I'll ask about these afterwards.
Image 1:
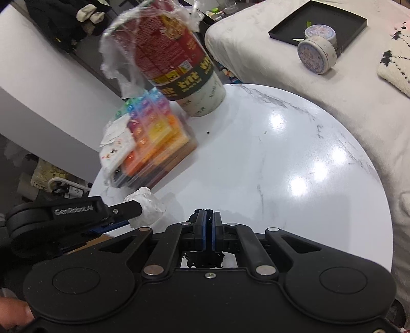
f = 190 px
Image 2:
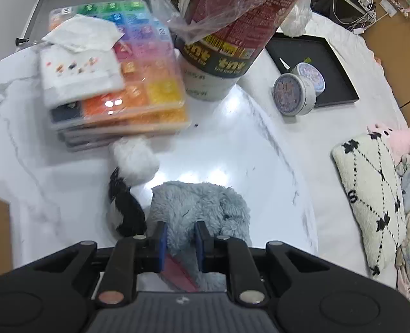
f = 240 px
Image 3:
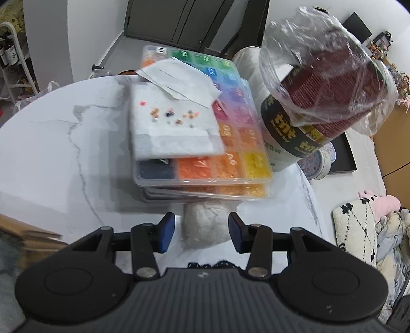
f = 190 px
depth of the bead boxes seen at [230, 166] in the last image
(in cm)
16.5 cm
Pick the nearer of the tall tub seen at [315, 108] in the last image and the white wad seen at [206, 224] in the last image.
the tall tub
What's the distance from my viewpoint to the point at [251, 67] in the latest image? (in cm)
88.4 cm
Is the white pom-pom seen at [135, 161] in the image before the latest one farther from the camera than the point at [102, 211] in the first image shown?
yes
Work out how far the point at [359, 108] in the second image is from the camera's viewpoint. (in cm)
94.5 cm
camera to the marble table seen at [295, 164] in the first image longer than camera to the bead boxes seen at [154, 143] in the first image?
no
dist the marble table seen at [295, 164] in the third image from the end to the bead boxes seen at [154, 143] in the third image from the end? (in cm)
18.2 cm
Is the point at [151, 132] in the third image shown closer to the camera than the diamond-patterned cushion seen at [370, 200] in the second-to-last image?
yes
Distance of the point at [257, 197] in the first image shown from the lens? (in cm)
21.4 cm
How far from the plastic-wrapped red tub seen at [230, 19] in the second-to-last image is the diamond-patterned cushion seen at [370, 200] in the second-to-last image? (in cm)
79.2 cm
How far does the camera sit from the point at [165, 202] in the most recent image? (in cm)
18.5 cm
